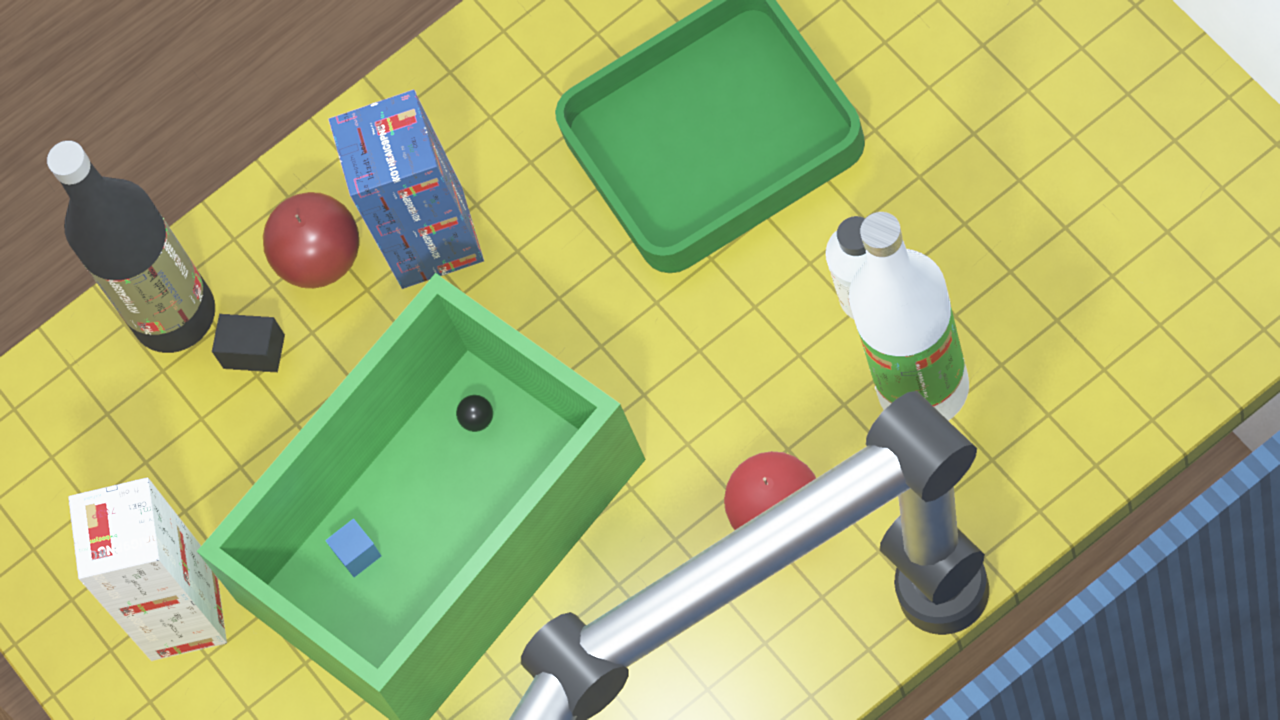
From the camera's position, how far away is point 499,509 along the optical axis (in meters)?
3.188

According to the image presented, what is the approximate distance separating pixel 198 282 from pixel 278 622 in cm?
33.0

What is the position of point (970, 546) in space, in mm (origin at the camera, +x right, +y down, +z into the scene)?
(256, 145, 2987)

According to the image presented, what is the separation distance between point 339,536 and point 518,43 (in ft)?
1.593

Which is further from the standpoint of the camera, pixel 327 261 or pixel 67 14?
pixel 67 14

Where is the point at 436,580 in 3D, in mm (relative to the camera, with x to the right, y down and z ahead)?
(-168, 182, 3172)

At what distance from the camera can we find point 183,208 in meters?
4.412

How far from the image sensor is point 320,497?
318.4 cm

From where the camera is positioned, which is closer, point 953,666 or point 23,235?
point 953,666

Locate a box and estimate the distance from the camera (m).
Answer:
[146, 569], 3.020 m

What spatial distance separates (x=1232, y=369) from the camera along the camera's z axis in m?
3.128

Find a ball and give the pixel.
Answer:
(474, 413)

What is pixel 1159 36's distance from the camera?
3259 millimetres

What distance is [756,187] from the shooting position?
10.713ft

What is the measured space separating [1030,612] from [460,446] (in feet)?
3.326

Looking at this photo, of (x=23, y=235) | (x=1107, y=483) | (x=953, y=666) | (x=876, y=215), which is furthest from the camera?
(x=23, y=235)

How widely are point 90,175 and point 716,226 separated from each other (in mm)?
526

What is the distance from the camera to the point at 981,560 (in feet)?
9.864

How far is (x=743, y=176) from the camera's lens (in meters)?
3.272
